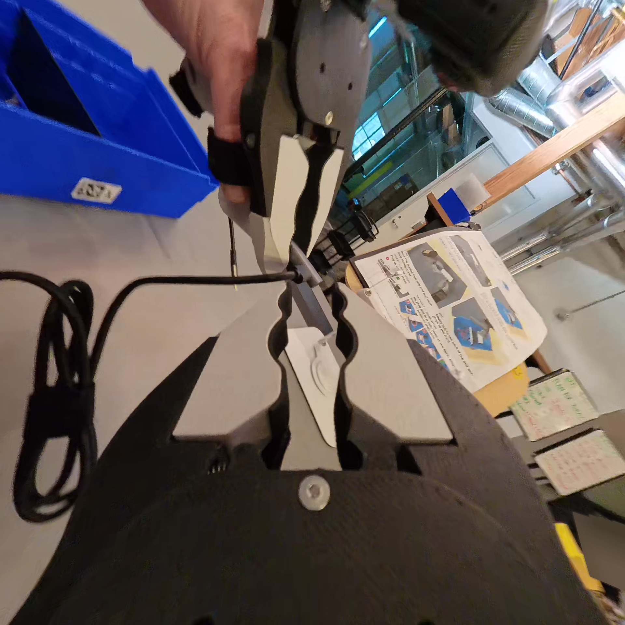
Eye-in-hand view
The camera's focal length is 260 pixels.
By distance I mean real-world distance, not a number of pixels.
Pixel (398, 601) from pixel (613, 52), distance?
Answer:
322.7 centimeters.
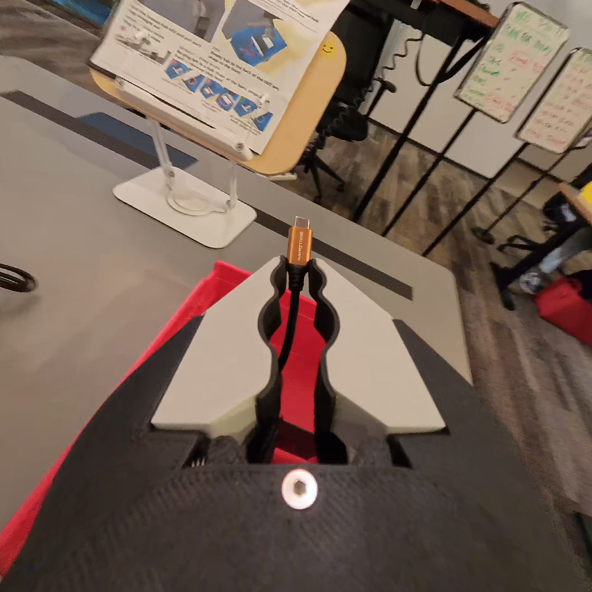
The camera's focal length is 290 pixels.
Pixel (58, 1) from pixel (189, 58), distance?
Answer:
421.3 centimeters.
